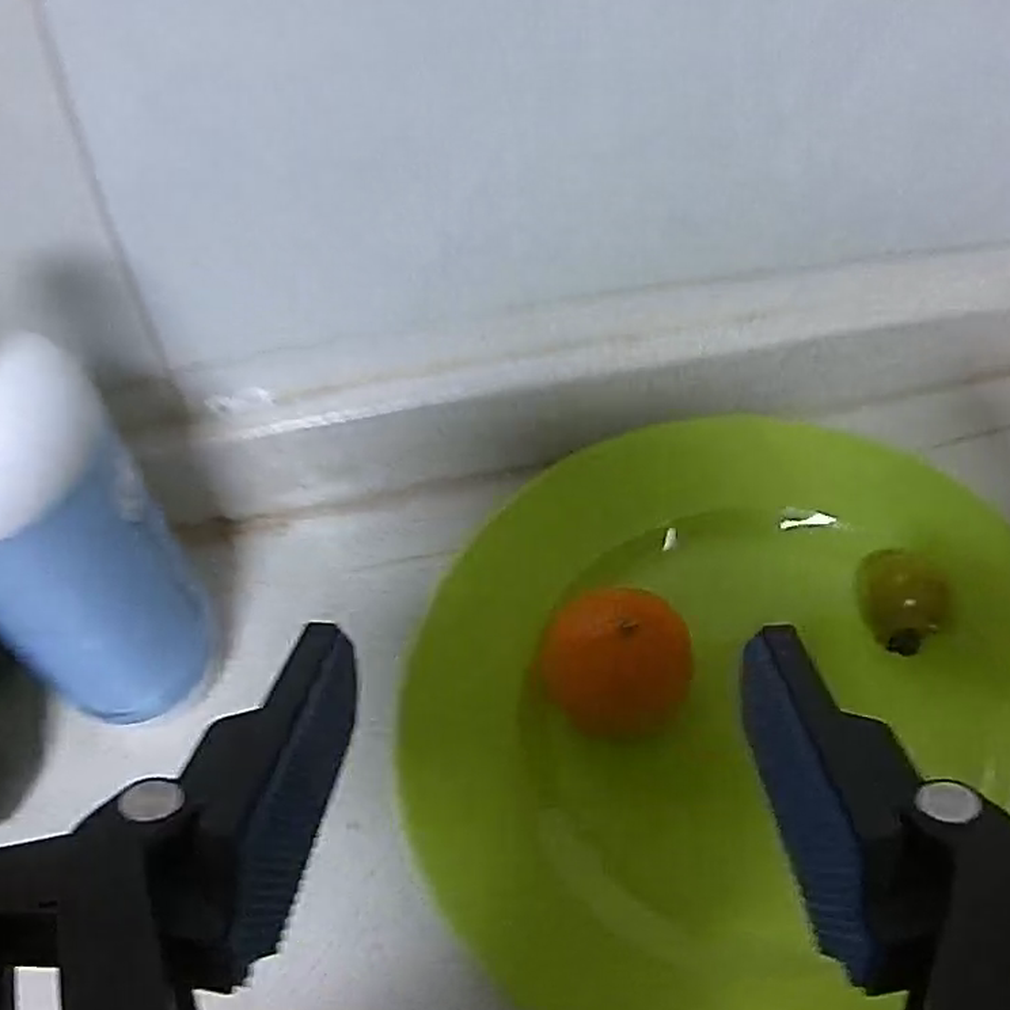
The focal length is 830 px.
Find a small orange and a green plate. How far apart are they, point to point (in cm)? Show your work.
Small orange: pixel (614, 661), depth ≈ 21.6 cm
Green plate: pixel (622, 888), depth ≈ 20.0 cm
Gap in the image plane ≈ 6.2 cm
Depth gap = 21.6 - 20.0 = 1.6 cm
Total distance = √(gap in the image plane² + depth gap²) = √(6.2² + 1.6²) = 6.4 cm
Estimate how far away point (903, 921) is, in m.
0.062
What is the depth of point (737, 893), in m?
0.200
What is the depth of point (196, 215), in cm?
21.6
